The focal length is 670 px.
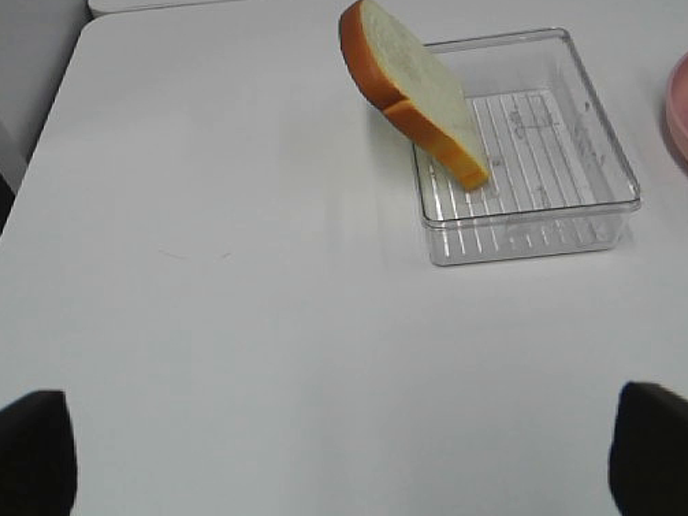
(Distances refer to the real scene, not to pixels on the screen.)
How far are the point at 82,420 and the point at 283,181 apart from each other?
0.221 metres

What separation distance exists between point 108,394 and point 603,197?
34.9 cm

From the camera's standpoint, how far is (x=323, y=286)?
447mm

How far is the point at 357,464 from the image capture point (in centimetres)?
36.7

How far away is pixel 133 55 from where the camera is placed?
25.31 inches

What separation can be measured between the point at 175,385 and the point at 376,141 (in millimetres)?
245

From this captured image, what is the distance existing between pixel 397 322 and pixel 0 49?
0.399m

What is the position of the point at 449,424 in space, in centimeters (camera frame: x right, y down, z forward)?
(5.8, 9.3, 37.6)

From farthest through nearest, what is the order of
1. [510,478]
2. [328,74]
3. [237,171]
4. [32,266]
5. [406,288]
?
[328,74]
[237,171]
[32,266]
[406,288]
[510,478]

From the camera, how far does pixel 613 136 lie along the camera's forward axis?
0.445 meters

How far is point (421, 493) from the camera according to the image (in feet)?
1.158

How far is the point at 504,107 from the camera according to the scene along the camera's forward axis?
54.4 centimetres

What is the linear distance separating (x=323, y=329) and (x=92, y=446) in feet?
0.492

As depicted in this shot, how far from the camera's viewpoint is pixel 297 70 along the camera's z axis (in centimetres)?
60.4

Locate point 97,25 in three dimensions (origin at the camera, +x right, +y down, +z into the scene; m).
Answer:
(-0.248, -0.234, 0.683)

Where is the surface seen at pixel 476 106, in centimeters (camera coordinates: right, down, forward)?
(10.8, -12.3, 54.9)

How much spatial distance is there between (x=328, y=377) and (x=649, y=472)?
0.302 metres

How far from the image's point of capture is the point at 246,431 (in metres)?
0.386

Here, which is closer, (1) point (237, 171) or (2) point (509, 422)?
(2) point (509, 422)

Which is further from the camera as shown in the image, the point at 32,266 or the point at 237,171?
the point at 237,171

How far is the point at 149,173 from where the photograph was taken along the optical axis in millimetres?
535

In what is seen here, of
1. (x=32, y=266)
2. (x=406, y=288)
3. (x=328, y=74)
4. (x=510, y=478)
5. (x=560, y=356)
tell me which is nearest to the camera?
(x=510, y=478)

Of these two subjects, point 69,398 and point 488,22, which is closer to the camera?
point 69,398
